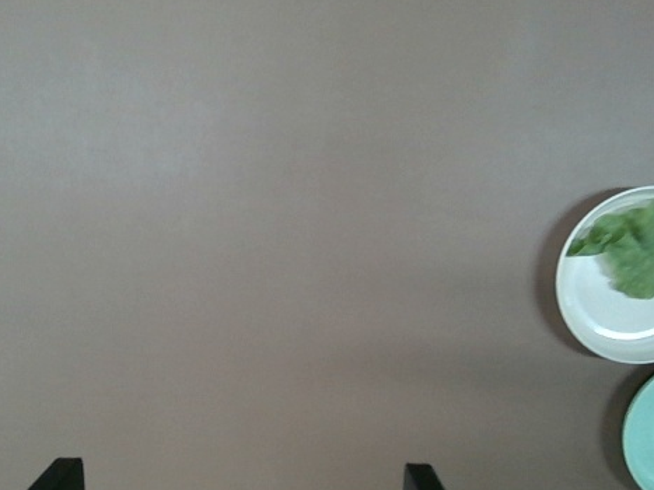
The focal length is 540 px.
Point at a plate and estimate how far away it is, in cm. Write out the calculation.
Pixel: (621, 328)
Opposite edges: (639, 188), (639, 363)
Size in the image = 363 − 188 = 175 px
Actual size ≈ 19.7 cm
Distance from the camera = focal length × actual size ÷ size in the image = 540 × 19.7 ÷ 175 = 60.8 cm
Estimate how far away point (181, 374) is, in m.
0.65
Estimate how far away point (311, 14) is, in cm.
57.6
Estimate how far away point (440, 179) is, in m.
0.60
